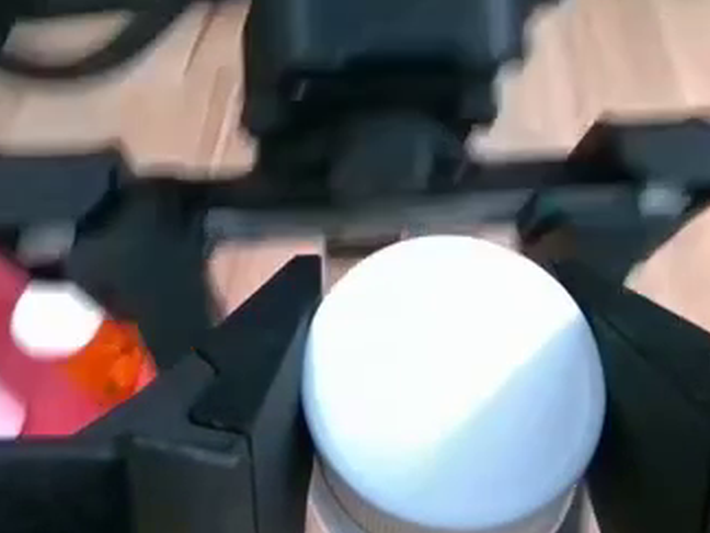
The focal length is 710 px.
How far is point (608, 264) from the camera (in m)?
0.164
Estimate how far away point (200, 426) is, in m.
0.060
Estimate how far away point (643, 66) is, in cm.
47.7
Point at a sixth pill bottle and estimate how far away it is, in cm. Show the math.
Location: (448, 371)
Edge pixels: (303, 395), (603, 395)
Apparent size = 603 - 303 = 300 px
True size ~ 3.4 cm
Depth = focal length * true size / apparent size = 710 * 3.4 / 300 = 8.0 cm
